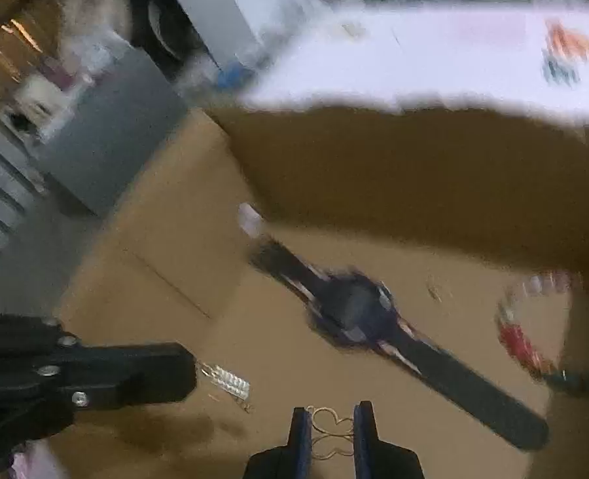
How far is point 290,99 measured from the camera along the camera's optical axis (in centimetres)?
44.0

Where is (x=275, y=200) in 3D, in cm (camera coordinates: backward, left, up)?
(-30.2, 1.5, 3.0)

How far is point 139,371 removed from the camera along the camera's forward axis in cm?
11.8

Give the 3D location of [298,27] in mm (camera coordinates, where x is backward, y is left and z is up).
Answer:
(-1465, 0, 863)

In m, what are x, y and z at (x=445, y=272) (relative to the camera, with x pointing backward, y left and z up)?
(-0.237, -0.093, -0.018)

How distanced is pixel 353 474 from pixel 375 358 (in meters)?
0.068

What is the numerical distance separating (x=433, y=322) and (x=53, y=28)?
272.0 centimetres

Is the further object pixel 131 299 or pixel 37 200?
pixel 37 200

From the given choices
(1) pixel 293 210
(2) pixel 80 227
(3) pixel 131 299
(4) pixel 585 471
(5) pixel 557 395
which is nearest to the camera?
(4) pixel 585 471

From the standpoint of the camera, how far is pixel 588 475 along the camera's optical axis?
0.132 m

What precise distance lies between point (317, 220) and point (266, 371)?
0.377ft

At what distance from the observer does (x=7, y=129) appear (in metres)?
1.920

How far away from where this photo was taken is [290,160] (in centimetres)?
25.6

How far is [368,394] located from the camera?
8.28 inches

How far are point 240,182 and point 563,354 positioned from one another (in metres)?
0.241

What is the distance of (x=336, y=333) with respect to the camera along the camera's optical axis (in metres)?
0.231

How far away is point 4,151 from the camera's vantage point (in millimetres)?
1939

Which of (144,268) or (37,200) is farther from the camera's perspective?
(37,200)

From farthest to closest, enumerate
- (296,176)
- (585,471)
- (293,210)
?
1. (293,210)
2. (296,176)
3. (585,471)

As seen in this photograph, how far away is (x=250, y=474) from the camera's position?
0.084 meters

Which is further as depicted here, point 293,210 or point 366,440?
point 293,210

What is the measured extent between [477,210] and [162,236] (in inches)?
7.39

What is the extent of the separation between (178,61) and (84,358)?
209.3 cm
